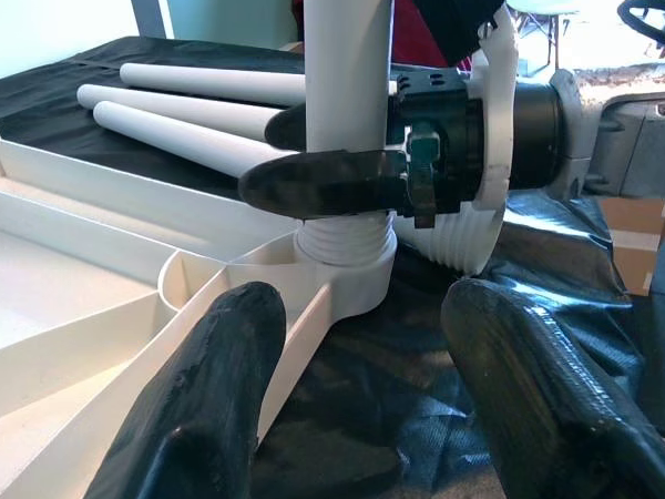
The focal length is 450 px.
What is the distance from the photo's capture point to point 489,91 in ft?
0.548

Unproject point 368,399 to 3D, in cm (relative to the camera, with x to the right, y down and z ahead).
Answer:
(1.6, 6.8, 20.1)

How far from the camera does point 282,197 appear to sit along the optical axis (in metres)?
0.181

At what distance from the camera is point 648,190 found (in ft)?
0.599

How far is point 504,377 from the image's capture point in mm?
73

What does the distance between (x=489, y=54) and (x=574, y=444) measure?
14.7 centimetres

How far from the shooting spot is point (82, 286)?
0.246 metres

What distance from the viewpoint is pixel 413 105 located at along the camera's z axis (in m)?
0.178

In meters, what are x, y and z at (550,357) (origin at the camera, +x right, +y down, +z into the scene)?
(0.032, 0.016, 0.066)

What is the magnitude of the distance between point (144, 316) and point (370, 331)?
4.33 inches

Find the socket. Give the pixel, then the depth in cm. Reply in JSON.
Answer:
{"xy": [359, 287], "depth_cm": 22.7}

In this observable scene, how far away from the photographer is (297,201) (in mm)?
181

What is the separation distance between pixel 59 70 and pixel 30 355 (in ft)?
1.756

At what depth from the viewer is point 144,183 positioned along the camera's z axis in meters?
0.276

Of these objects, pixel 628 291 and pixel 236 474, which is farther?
pixel 628 291

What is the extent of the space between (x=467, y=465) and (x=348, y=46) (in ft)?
0.560

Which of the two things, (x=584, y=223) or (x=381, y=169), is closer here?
(x=381, y=169)

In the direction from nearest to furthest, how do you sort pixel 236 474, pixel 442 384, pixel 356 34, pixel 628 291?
pixel 236 474
pixel 356 34
pixel 442 384
pixel 628 291
